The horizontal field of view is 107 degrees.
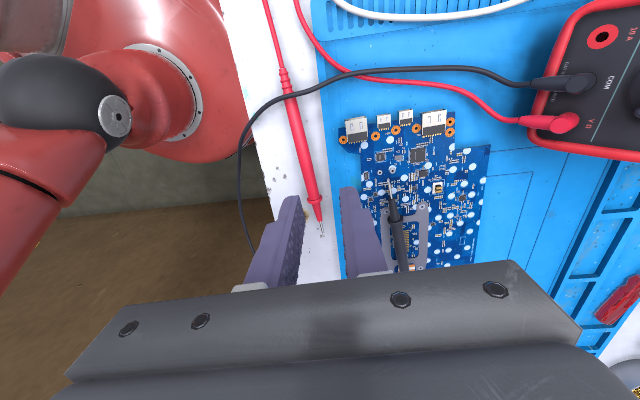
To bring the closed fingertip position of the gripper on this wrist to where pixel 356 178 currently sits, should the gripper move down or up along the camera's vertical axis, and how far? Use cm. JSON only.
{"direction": "up", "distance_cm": 2.0}

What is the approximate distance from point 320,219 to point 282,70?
0.113 meters

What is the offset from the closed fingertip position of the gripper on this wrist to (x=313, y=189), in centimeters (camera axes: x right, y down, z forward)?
(-0.6, -1.1, 3.4)

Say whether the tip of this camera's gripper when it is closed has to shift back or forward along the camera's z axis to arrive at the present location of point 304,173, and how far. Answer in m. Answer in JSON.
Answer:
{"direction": "forward", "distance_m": 0.028}

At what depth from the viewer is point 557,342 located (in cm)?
4.3

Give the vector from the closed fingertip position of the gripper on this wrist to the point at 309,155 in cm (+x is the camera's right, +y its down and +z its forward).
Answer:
(-0.9, -3.6, 2.4)

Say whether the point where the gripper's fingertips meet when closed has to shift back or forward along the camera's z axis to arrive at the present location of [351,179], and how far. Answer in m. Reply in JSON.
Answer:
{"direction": "forward", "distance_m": 0.038}

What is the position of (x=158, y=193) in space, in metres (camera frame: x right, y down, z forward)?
(-0.712, -0.029, 1.055)

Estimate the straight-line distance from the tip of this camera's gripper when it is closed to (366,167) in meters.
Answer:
0.053

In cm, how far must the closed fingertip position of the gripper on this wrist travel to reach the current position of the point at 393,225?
7.2

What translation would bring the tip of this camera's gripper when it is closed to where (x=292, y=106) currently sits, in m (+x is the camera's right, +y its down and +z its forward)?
(-0.020, -0.066, 0.007)

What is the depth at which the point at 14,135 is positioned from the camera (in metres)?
0.232

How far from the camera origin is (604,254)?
0.725 ft

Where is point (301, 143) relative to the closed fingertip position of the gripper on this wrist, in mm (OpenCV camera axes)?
(-14, -43, 18)

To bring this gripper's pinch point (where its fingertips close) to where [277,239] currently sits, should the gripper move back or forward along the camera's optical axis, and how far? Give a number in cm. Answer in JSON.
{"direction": "back", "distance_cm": 4.3}

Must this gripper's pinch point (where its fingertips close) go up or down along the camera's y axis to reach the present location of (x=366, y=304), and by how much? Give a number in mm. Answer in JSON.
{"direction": "down", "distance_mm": 22}

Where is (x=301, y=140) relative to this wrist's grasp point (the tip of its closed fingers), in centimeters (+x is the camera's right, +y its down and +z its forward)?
(-1.4, -4.5, 1.7)

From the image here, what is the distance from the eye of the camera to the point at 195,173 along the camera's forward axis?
3.302ft
